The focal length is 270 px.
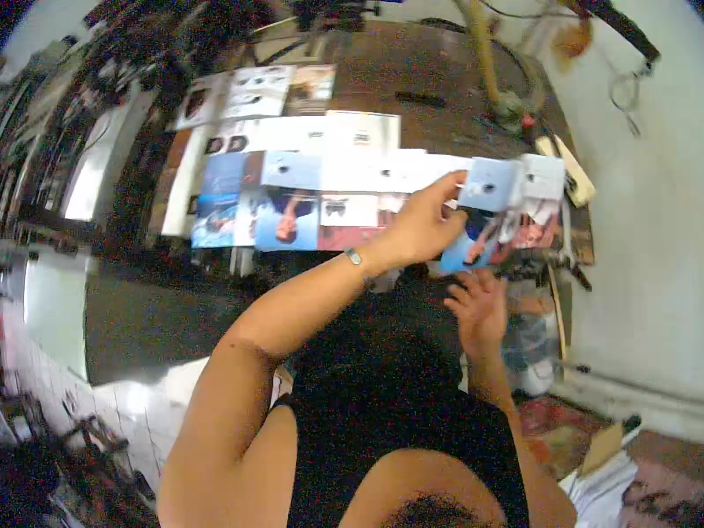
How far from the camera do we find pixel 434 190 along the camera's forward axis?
30.3cm

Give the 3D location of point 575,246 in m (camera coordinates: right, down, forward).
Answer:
(0.490, -0.040, 0.448)

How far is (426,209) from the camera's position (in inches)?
11.98

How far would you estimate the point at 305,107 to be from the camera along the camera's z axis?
0.51 metres

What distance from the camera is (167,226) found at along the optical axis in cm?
47.0

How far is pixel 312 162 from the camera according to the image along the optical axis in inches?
18.34

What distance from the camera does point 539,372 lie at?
75.2 centimetres

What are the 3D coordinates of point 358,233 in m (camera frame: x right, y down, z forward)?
(0.011, -0.052, 0.471)

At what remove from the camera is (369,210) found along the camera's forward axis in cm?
46.2

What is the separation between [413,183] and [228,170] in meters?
0.35

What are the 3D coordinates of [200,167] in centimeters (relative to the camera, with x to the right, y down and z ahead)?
(-31.7, -20.2, 48.2)

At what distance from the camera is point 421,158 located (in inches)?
18.43

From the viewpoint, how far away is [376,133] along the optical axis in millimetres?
501
